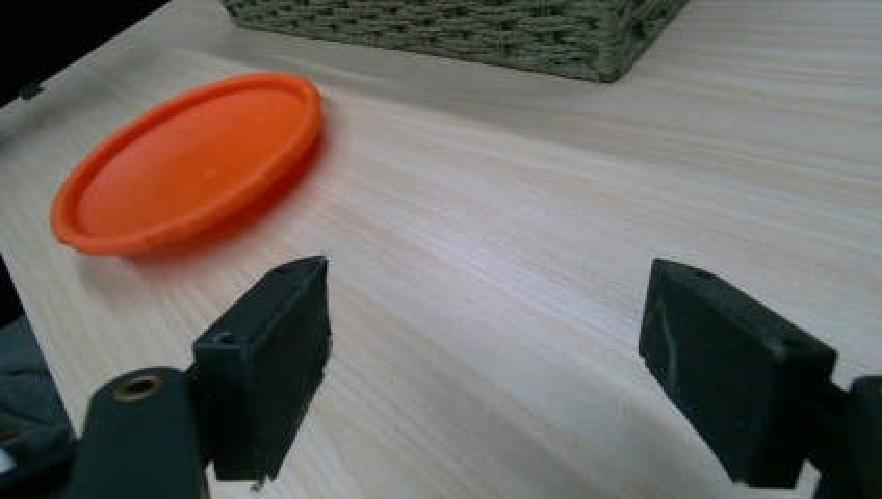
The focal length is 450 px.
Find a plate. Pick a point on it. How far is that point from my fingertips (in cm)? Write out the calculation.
Where the fingertips would meet: at (476, 275), depth: about 11.2 cm
Plate: at (192, 161), depth: about 26.7 cm
Forward = object depth - fingertip depth = 26.7 - 11.2 = 15.5 cm
Right of the fingertips: about -15.6 cm
Down from the fingertips: about -5.9 cm
Distance = sqrt(forward^2 + right^2 + down^2) = sqrt(15.5^2 + (-15.6)^2 + (-5.9)^2) = 22.8 cm
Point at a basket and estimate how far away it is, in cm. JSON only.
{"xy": [469, 25], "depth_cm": 23.2}
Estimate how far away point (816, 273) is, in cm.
12.4
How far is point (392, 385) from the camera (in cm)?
14.4
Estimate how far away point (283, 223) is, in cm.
21.4
